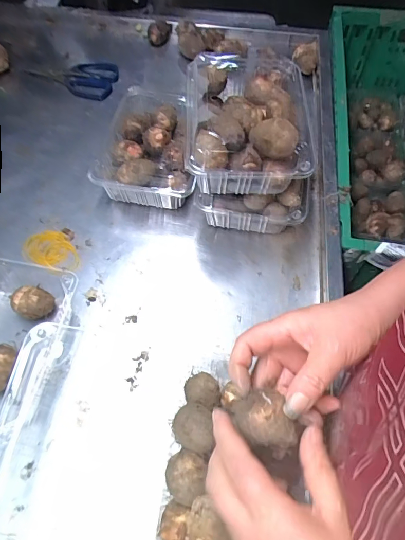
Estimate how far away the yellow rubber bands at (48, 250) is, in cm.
46.8
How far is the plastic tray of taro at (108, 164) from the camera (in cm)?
51.5
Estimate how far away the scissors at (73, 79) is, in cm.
62.0
